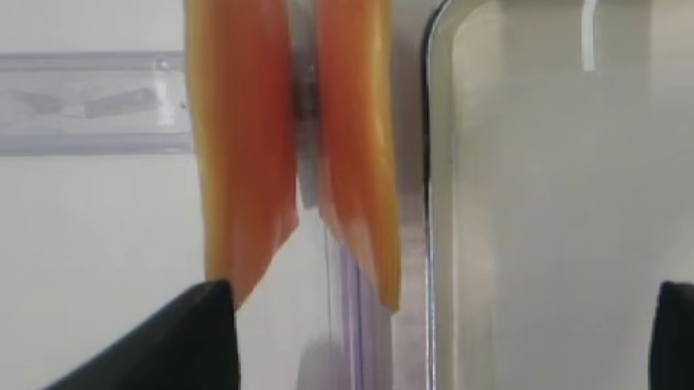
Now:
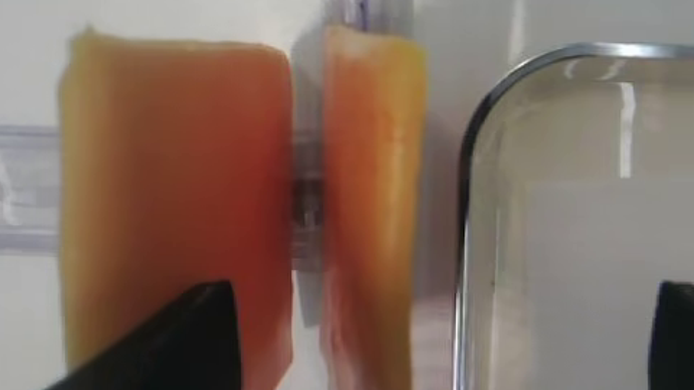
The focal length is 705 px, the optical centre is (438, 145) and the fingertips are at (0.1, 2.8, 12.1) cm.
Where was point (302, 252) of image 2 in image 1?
[303, 141]
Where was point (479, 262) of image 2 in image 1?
[441, 138]
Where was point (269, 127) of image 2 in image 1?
[277, 38]
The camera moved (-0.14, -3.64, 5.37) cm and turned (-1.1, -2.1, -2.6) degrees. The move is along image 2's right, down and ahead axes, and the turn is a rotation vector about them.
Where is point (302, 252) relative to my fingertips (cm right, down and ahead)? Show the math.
Match in image 1: (303, 141)
Lens distortion: small
With the camera's turn undone = (303, 141) rotated by (1.1, 2.1, 2.6) degrees = (330, 122)
Disparity in y = 122 - 252 = -130 px
Pixels from centre = 122 - 145 = -23 px
Depth = (focal length · move down - pixels from centre · move ahead) / disparity = (705 · (-3.64) - (-23) · 5.37) / (-130) = (-2566.2 - (-123.51)) / (-130) = -2442.69 / (-130) = 18.8 cm
Right of the camera = (x - centre x) · depth / focal length = (302 - 438) · 18.8 / 705 = -3.6 cm
Down from the camera = (y - centre y) · depth / focal length = (252 - 145) · 18.8 / 705 = 2.9 cm
From the fingertips = (right, down, depth) - fingertips = (-3.6, 2.9, 18.8) - (0.1, 2.8, 12.1) = (-3.7, 0.1, 6.7) cm
Between the fingers? no
